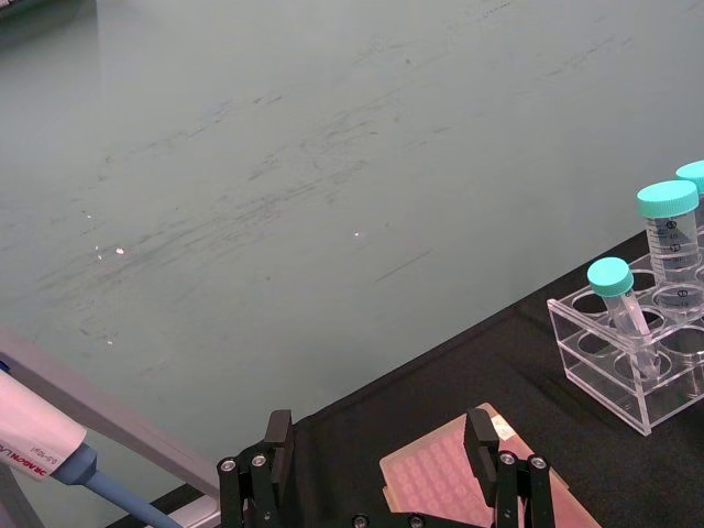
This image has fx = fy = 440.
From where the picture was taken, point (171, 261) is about 61.7 cm away.
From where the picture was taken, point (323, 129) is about 63.6 cm away.
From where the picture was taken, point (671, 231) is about 30.6 cm away.
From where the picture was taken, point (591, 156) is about 77.6 cm away.
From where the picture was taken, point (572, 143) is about 75.7 cm away.
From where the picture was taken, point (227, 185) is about 61.7 cm away.
